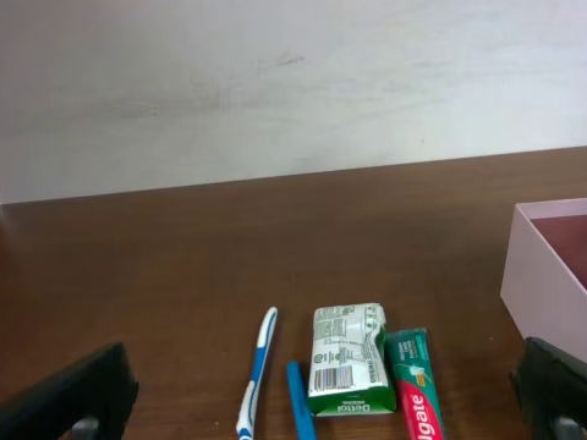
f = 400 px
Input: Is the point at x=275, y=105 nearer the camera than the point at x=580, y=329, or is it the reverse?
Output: the point at x=580, y=329
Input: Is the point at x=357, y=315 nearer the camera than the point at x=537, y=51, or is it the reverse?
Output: the point at x=357, y=315
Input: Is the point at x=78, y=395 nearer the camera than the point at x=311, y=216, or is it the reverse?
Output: the point at x=78, y=395
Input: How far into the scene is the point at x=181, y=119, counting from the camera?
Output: about 59.4 cm
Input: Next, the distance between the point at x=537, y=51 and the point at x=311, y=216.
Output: about 38.5 cm
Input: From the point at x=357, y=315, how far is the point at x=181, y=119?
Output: about 42.3 cm
